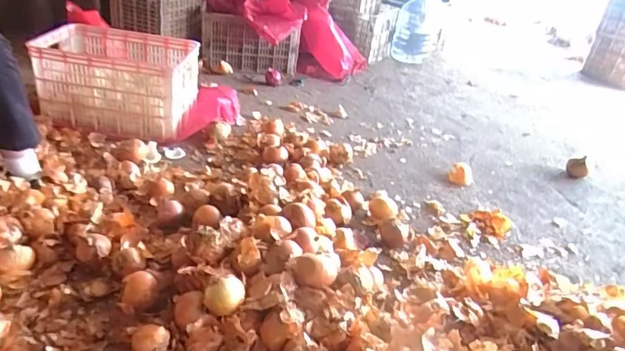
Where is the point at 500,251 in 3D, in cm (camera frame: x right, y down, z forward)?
(46.9, 18.9, 116.6)

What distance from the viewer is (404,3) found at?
1971mm

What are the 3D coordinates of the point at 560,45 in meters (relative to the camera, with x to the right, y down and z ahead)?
(1.272, -0.666, 2.423)

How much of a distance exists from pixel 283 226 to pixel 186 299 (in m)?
0.251

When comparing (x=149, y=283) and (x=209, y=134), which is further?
(x=209, y=134)

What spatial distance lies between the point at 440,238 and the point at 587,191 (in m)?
0.534

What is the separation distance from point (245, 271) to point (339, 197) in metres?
0.375

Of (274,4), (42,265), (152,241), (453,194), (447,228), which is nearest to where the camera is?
(42,265)

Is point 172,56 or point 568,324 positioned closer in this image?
point 568,324

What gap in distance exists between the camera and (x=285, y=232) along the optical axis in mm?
996

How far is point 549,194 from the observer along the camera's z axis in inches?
54.76

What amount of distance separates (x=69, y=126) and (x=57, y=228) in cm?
44.7

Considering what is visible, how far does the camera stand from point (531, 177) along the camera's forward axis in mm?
1463

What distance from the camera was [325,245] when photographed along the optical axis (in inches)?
40.86

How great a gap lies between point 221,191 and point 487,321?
2.227ft

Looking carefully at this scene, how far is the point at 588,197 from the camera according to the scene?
1357 millimetres

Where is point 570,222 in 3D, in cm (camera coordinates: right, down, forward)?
(70.3, 13.0, 127.6)

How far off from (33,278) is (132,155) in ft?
1.469

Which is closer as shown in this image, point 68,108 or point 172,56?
point 68,108

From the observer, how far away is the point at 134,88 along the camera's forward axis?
1303 mm

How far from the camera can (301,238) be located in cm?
100.8

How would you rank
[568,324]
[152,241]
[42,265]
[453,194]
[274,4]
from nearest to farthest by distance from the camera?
[568,324] → [42,265] → [152,241] → [453,194] → [274,4]

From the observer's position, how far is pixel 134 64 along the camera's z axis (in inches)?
50.55
